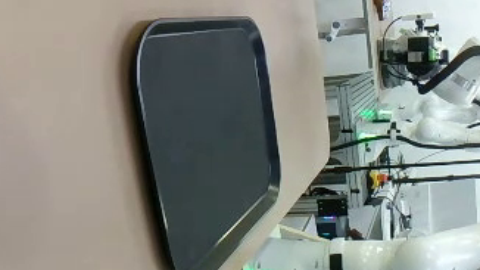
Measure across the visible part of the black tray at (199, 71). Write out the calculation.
True size ≈ 26.3 cm
Opposite edges: (192, 20), (224, 259)
Apparent size = √((224 - 192)² + (259 - 20)²) = 241 px
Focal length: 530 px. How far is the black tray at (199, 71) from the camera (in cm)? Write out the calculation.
Depth = focal length × true size / apparent size = 530 × 26.3 / 241 = 57.8 cm
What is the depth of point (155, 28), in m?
0.456
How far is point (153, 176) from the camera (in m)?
0.452
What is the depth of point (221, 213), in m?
0.616
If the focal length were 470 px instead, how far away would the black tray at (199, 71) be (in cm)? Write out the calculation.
Depth = focal length × true size / apparent size = 470 × 26.3 / 241 = 51.3 cm
